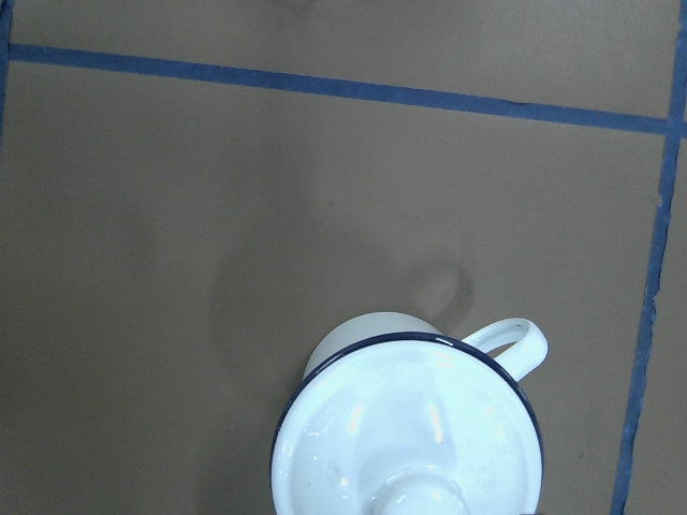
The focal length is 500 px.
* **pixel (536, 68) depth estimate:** 28.9 cm
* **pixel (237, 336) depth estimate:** 29.4 cm
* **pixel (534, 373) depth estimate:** 29.8 cm
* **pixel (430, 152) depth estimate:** 29.1 cm
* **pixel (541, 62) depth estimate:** 28.9 cm
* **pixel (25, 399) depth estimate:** 29.4 cm
